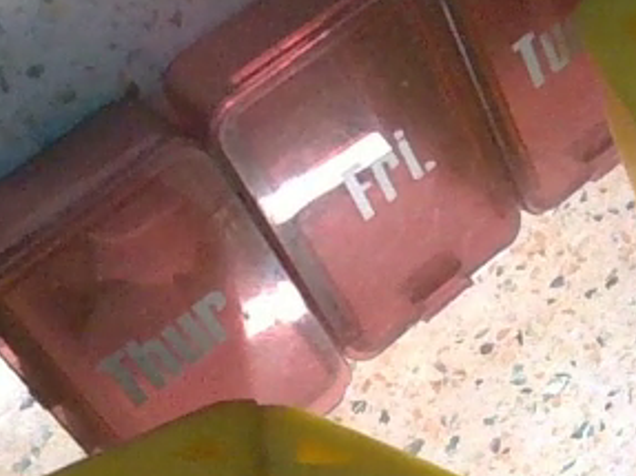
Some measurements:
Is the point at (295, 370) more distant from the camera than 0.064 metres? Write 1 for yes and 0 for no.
1
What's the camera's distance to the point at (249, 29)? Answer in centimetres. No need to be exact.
10 centimetres
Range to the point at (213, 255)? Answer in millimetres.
89 millimetres
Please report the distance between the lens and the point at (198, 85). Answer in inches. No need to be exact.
4 inches
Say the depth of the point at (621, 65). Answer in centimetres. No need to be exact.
9 centimetres
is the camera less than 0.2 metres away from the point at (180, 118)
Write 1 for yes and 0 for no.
1
